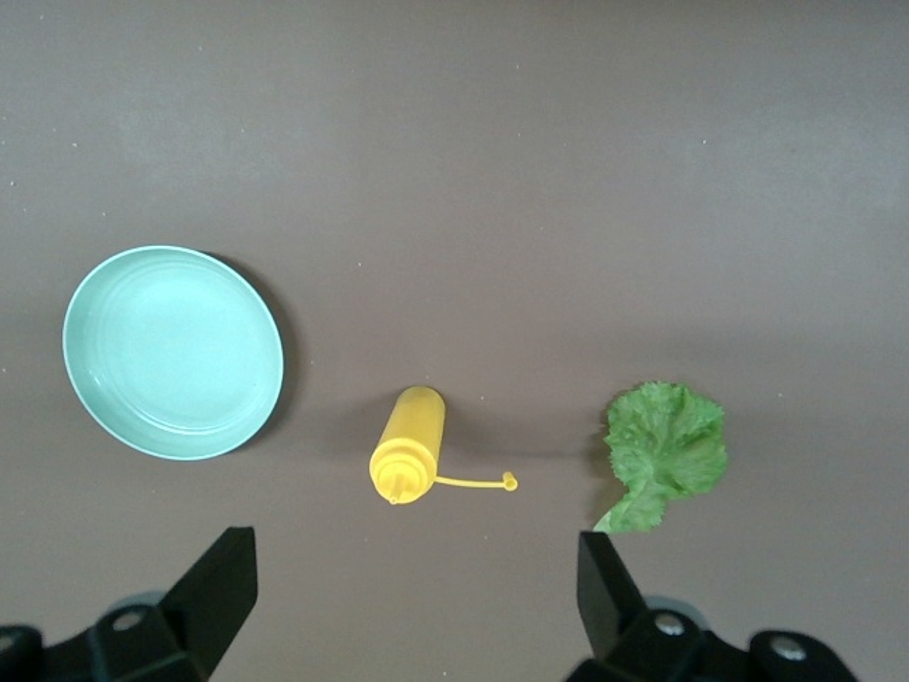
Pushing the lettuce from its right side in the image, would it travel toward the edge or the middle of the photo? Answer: The middle.
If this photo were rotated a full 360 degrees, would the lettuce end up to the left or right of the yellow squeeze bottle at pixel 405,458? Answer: Right.
